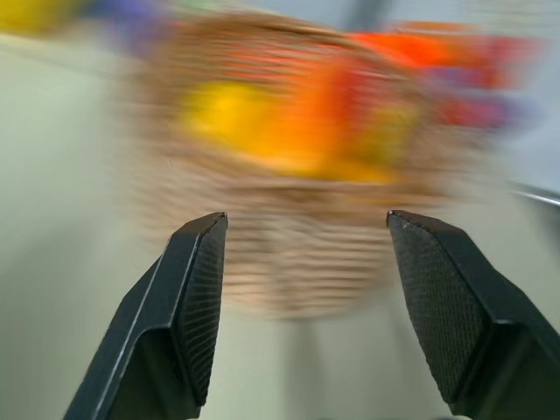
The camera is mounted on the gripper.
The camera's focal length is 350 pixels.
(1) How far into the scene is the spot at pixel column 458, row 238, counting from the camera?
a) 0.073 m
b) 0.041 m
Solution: a
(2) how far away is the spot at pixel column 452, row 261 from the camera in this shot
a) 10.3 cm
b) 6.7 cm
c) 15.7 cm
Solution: b
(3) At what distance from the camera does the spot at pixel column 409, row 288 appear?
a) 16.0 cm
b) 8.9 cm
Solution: b
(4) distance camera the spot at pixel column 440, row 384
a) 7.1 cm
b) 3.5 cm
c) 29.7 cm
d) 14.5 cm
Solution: a
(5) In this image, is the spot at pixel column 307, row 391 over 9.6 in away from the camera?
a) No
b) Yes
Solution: a
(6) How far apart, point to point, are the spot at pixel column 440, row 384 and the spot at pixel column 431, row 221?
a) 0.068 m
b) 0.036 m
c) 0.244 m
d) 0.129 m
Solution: b
